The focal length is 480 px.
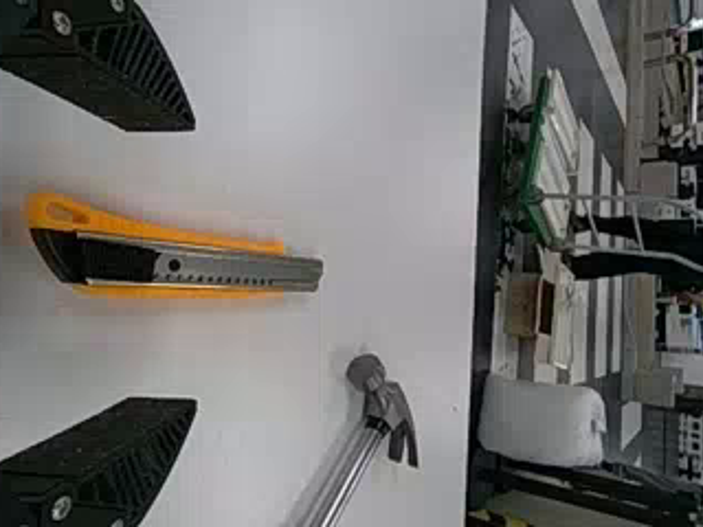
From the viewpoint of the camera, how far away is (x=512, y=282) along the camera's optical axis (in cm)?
259.3

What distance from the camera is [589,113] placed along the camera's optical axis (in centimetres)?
429.3

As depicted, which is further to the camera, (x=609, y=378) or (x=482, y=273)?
(x=609, y=378)

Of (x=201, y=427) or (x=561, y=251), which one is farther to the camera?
(x=561, y=251)

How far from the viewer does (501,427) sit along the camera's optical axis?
7.207ft

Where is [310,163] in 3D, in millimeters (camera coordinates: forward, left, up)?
(307, 26, 64)

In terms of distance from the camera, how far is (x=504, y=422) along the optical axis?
219.9cm

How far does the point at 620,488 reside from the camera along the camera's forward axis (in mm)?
2218

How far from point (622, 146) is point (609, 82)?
3.195 ft

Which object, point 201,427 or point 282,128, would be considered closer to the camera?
point 201,427

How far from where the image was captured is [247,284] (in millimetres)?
244

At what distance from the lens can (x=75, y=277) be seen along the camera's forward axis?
183 mm

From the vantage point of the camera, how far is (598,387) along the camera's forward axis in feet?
15.508

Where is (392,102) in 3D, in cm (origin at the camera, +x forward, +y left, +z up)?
(38.1, -3.3, 13.0)

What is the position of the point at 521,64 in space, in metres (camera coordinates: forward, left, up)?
(2.807, -1.022, 1.195)

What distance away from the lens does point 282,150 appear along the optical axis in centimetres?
28.8

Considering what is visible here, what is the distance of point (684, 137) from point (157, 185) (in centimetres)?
866.2

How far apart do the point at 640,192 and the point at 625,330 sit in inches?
70.70

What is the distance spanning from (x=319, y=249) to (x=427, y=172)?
0.158 m

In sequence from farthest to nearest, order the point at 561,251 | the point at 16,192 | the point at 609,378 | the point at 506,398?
the point at 609,378
the point at 561,251
the point at 506,398
the point at 16,192

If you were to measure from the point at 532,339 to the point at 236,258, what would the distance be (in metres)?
2.870

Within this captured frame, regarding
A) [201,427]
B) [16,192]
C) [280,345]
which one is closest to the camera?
[16,192]

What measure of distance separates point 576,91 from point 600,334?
2.447 meters
